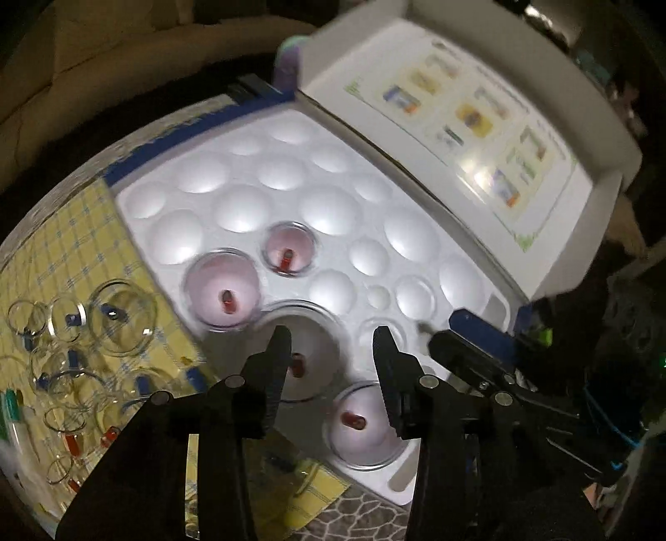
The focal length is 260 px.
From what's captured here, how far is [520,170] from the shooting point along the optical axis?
0.238 meters

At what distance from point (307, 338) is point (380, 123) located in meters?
0.254

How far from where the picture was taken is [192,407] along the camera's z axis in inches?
2.53

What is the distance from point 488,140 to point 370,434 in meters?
0.336

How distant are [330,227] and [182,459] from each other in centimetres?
21.3

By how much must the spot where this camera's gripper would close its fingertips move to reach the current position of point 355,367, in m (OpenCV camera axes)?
(0.019, 0.041, 0.055)

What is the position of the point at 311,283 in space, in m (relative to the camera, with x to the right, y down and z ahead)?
(-0.015, 0.012, 0.205)

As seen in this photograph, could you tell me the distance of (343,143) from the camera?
0.964 feet

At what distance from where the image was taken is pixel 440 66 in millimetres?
248

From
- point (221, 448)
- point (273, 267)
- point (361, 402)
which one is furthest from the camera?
point (273, 267)

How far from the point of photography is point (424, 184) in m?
0.265

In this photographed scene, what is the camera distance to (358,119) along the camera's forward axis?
0.276 m

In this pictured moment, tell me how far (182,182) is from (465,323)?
0.273 m

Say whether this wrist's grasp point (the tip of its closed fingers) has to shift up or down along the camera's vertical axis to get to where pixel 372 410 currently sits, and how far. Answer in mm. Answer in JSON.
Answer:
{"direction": "down", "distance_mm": 74}

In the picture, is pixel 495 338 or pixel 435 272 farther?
pixel 435 272

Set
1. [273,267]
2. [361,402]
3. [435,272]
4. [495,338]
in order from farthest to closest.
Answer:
[435,272]
[273,267]
[361,402]
[495,338]

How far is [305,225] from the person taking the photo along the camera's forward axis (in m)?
0.227

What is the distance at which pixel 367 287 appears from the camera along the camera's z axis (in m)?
0.219

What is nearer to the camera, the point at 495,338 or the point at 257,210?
the point at 495,338

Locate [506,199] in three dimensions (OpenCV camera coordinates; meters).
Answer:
(0.208, -0.082, 0.245)

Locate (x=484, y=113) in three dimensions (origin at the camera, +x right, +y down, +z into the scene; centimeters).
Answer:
(19.8, -19.9, 24.2)

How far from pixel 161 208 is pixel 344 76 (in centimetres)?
28.2

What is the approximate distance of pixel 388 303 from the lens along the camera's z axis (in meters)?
0.219

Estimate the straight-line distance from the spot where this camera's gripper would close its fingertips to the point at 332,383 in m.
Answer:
0.066

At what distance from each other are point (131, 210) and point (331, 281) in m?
0.199

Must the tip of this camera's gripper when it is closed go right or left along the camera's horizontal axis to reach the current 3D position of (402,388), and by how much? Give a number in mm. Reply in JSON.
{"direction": "right", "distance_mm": 24}

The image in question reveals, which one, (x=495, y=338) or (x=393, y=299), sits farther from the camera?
(x=393, y=299)
